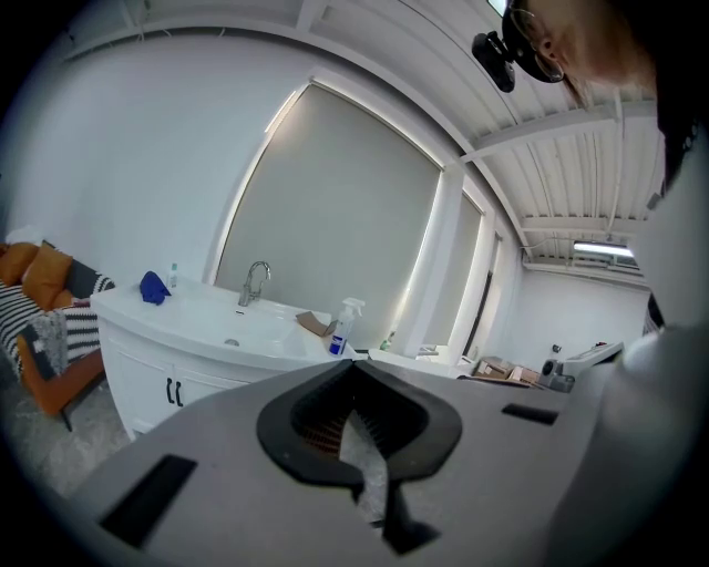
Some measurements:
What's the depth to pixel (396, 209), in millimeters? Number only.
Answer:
1400
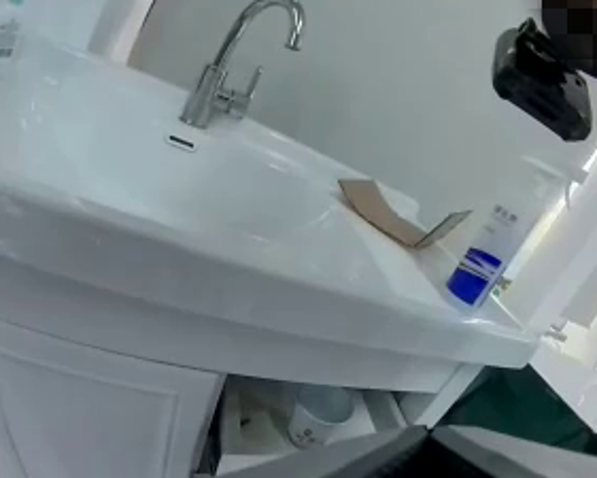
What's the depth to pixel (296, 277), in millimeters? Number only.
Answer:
244
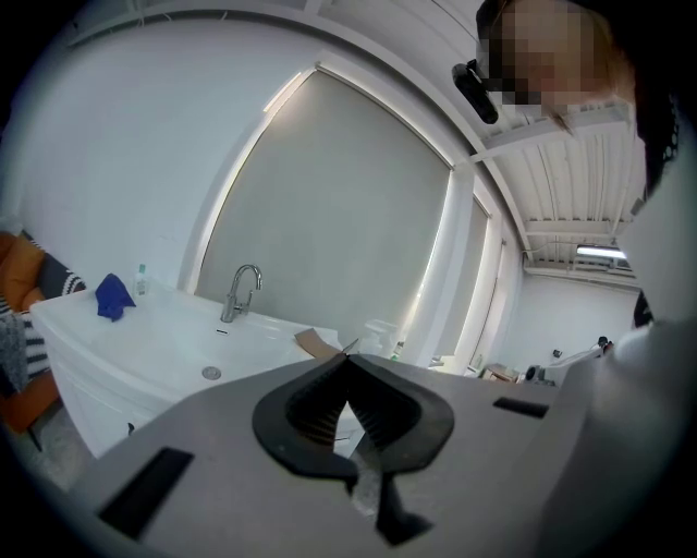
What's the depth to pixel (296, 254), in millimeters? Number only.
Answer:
904
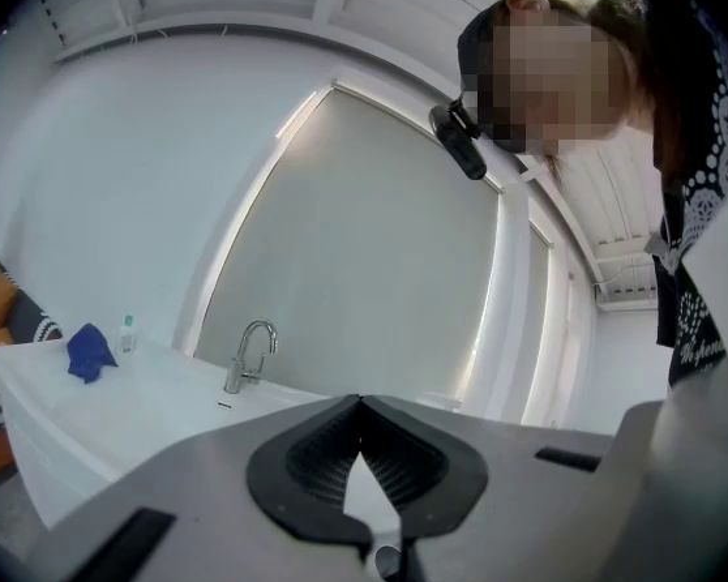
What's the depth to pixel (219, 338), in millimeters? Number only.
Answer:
701
